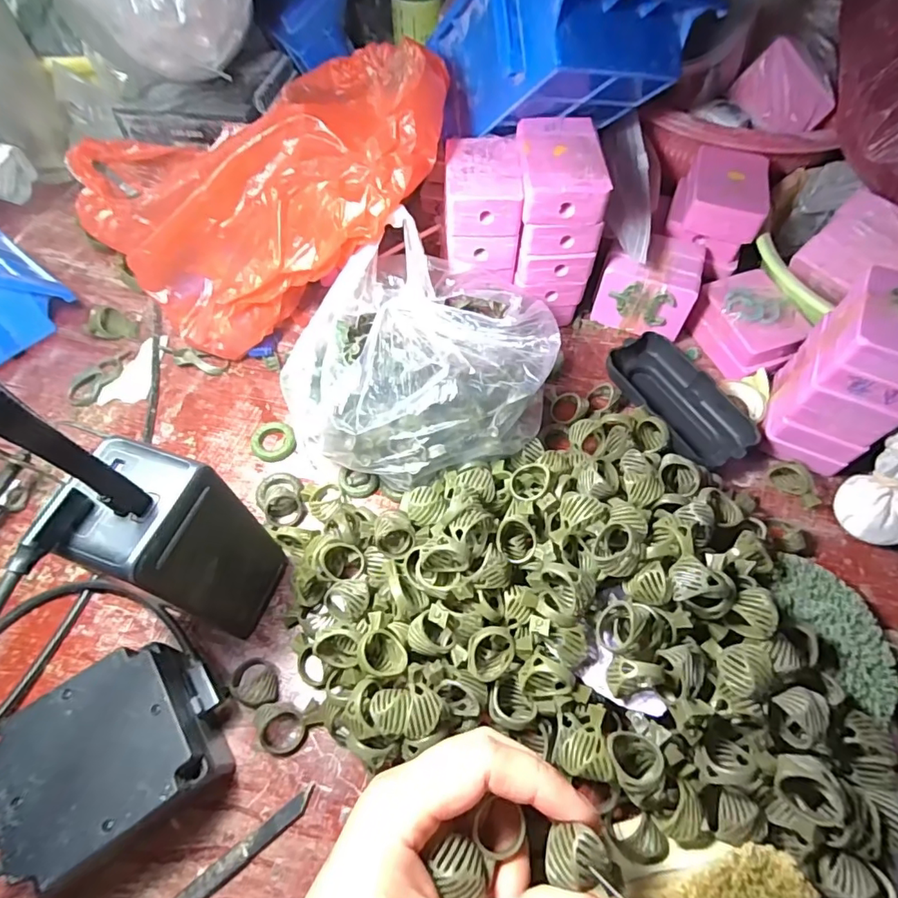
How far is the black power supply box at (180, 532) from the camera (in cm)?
26.1
